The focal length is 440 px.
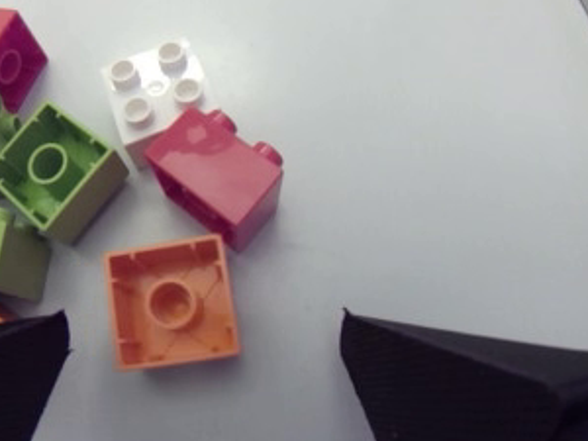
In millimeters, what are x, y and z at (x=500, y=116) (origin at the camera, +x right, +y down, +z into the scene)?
(84, -39, 160)

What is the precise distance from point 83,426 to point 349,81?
0.485 ft

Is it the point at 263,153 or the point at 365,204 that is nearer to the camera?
the point at 263,153

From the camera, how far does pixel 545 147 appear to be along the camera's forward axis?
0.16 m

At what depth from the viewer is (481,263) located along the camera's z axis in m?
0.14

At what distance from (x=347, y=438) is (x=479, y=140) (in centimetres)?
11.2

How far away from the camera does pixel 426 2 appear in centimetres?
17.4

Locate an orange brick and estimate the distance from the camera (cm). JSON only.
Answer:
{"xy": [173, 300], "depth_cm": 11.2}

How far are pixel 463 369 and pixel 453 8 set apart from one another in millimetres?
164

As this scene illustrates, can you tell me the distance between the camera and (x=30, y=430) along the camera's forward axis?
0.260 feet

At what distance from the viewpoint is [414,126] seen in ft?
0.51

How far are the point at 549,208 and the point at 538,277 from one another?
27 millimetres

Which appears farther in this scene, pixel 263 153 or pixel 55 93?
pixel 55 93

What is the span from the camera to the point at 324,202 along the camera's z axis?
14.3 cm

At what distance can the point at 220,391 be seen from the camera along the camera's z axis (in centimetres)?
12.3

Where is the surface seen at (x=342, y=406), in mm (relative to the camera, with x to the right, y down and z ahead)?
(16, 55, 125)

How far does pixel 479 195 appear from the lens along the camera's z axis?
0.490 feet

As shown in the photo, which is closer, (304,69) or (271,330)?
(271,330)
